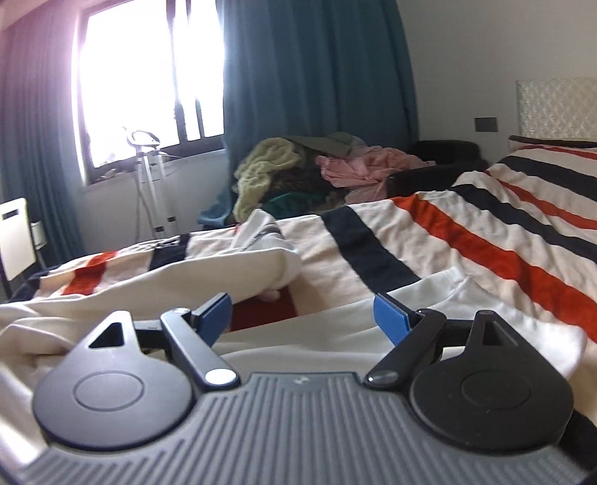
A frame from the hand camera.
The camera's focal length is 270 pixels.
What's the z-distance of the spot at pixel x=108, y=185 from the camera? Use cm.
147.1 centimetres.
Length of the straight line joining the spot at pixel x=358, y=311 and the spot at pixel x=259, y=391? Use cm.
28.6 centimetres.
Estimate how far from the lens the spot at pixel x=358, y=311 is. Use cm.
32.0 centimetres.
Distance, the spot at pixel x=190, y=56 to the spot at pixel x=96, y=210? Use cm.
122.1 centimetres.
Give me the direct distance from the spot at pixel x=528, y=299 to the spot at pixel x=261, y=290. Use cm.
38.0 centimetres.
What depth does the camera see the spot at pixel x=259, y=391 at? Use cm.
5.2 centimetres.
How much farther from the camera is the spot at pixel x=190, y=56 than the spot at pixel x=261, y=290? Use cm.
115.6 centimetres.
Find which of the spot at pixel x=96, y=210 and the spot at pixel x=528, y=299 lies farther from the camera.
The spot at pixel x=96, y=210.
